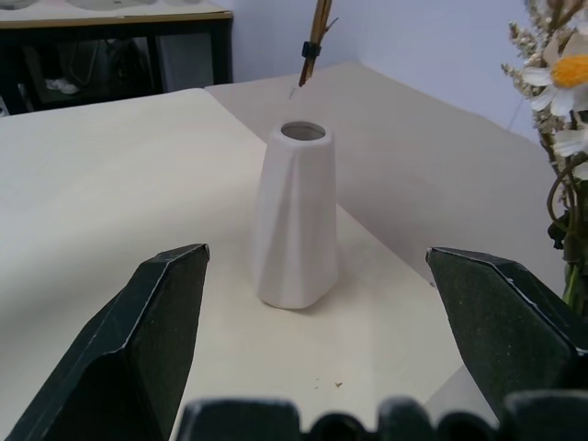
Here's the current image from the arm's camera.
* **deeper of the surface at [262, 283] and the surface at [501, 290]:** the surface at [262, 283]
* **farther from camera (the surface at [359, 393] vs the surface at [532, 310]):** the surface at [359, 393]
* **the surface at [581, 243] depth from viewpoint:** 136 millimeters
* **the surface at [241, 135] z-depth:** 575 millimeters
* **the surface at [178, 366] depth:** 78 millimeters
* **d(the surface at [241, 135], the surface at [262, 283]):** 343 millimeters
